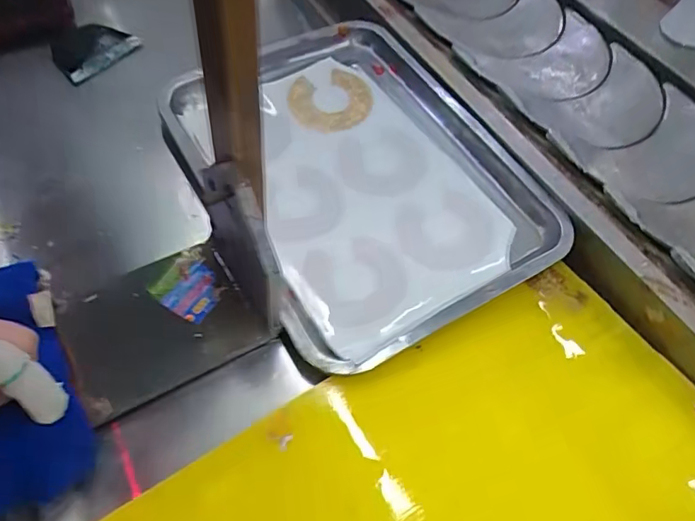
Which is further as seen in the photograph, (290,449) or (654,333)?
(654,333)

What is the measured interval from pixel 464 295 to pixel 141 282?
0.25m

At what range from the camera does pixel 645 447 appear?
1.155 ft

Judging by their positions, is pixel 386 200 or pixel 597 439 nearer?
pixel 597 439

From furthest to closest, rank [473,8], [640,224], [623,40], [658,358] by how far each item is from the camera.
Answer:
1. [473,8]
2. [623,40]
3. [640,224]
4. [658,358]

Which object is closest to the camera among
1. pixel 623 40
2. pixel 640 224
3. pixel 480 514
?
pixel 480 514

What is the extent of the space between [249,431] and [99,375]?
0.16 metres

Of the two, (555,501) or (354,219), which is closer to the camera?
(555,501)

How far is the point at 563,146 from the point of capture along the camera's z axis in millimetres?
499

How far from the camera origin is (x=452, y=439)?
0.34 m

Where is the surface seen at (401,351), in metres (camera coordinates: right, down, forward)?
(0.039, 0.066, 0.375)

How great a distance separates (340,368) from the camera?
1.203 feet

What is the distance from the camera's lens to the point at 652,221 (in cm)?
45.2

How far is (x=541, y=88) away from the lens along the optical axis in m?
0.56

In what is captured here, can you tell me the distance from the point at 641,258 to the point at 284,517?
359 millimetres

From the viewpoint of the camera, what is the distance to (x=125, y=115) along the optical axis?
53.1 cm

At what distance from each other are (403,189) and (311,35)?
0.23m

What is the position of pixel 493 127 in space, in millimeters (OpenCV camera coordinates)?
(145, -132, 511)

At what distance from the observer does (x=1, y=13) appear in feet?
1.38

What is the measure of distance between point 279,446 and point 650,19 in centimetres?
75.6

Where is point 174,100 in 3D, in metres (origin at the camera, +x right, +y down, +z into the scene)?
(-0.163, -0.151, 0.486)

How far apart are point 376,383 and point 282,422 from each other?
6.9 cm

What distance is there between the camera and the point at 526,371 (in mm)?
360
